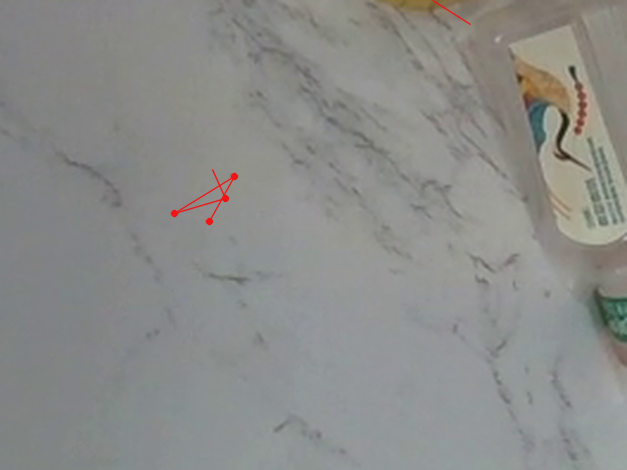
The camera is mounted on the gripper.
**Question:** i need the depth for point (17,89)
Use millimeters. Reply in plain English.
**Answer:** In this image, the depth of point (17,89) is roughly 218mm.

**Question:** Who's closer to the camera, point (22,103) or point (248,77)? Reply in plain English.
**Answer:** Checking point (22,103) against point (248,77), the one with less depth is point (22,103).

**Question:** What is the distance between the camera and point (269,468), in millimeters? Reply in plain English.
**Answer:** The distance between the camera and point (269,468) comes out to 233mm.

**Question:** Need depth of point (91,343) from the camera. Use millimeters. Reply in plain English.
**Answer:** Point (91,343) lies at roughly 212mm from the camera.

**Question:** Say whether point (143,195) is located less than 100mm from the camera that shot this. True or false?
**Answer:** False

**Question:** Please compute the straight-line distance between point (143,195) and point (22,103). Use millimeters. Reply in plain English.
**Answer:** The actual distance between point (143,195) and point (22,103) is close to 33mm.

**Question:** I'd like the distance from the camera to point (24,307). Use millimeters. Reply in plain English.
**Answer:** The camera sees point (24,307) at a depth of 204mm.

